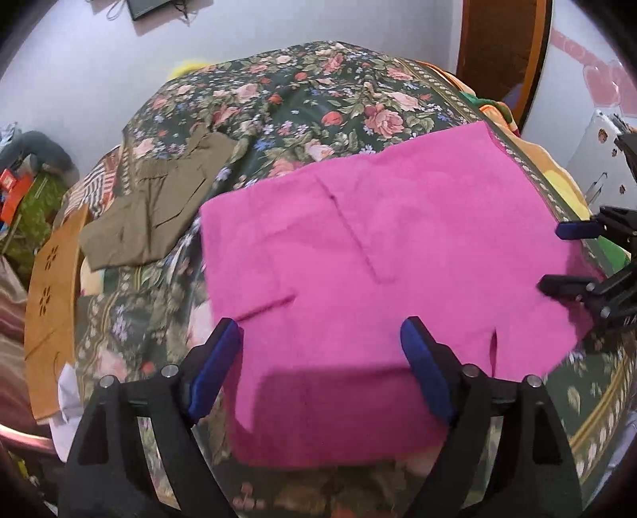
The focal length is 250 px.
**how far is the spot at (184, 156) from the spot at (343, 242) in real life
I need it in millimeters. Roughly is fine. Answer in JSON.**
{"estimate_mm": 369}

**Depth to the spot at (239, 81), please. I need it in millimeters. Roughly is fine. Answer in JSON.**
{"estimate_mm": 441}

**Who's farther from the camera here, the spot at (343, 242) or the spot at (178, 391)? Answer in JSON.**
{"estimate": "spot at (343, 242)"}

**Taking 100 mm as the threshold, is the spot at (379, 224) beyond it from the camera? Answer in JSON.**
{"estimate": true}

